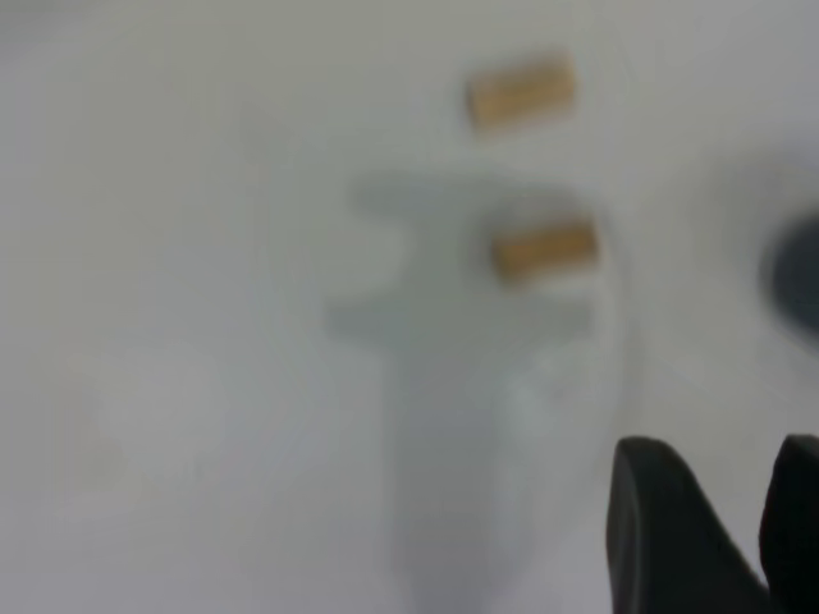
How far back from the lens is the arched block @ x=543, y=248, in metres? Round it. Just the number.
0.47
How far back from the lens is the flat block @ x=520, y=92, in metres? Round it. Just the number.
0.48
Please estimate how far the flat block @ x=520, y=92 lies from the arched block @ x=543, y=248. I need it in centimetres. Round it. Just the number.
10
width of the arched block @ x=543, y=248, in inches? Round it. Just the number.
1
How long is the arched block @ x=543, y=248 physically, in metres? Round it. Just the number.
0.06
